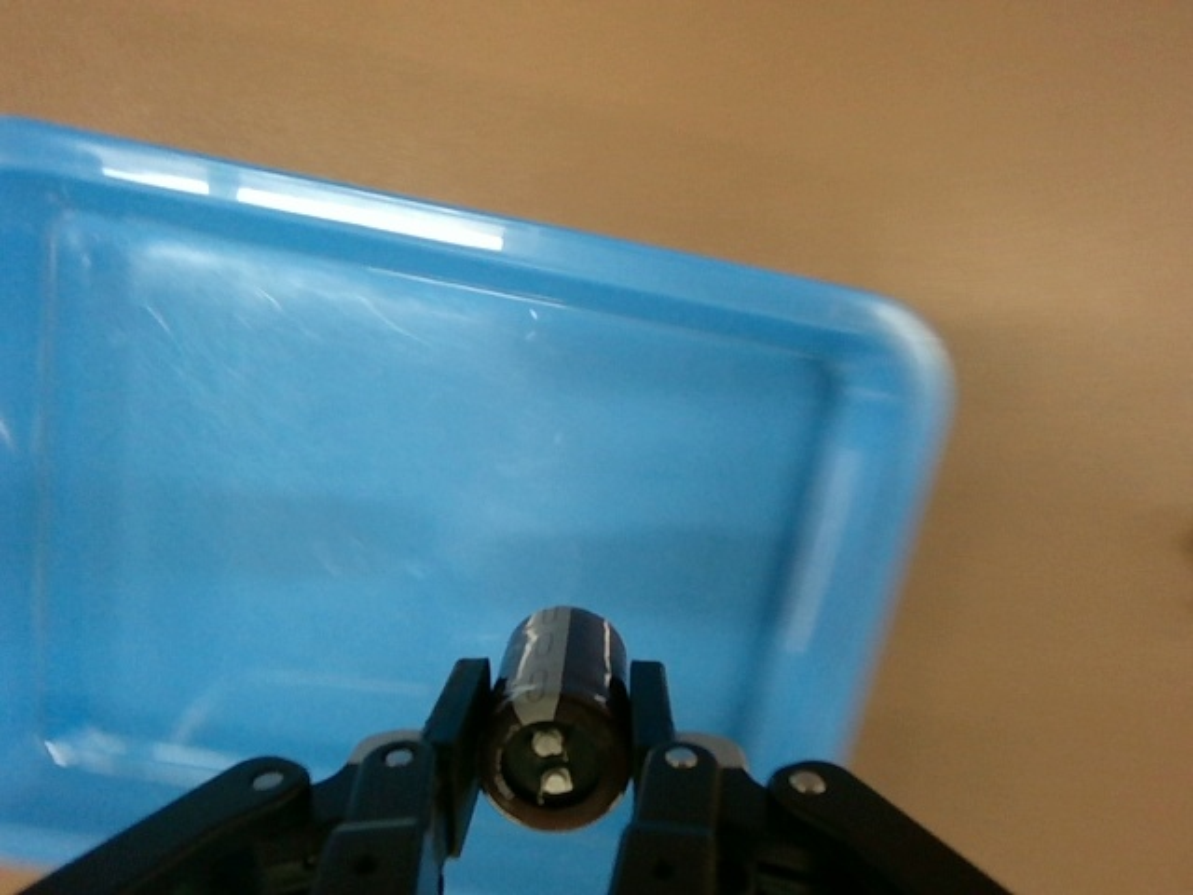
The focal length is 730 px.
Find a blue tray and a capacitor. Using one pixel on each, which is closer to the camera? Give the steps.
Blue tray: pixel (329, 429), depth ≈ 26.5 cm
Capacitor: pixel (556, 731), depth ≈ 12.9 cm
Comparison: 12.9 < 26.5
Closer to the camera: capacitor
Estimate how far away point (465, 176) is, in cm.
24.8
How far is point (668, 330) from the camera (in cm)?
26.1
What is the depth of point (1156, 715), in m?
0.305
